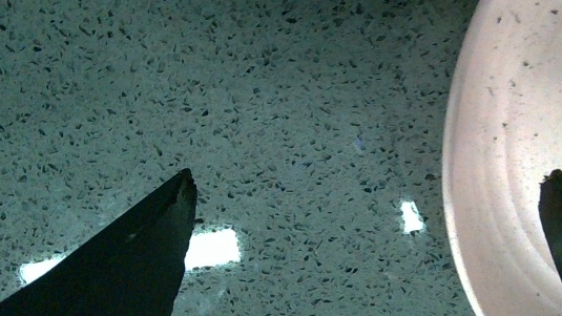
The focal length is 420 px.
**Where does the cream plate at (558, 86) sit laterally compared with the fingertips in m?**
0.07 m to the right

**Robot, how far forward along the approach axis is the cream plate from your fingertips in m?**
0.05 m

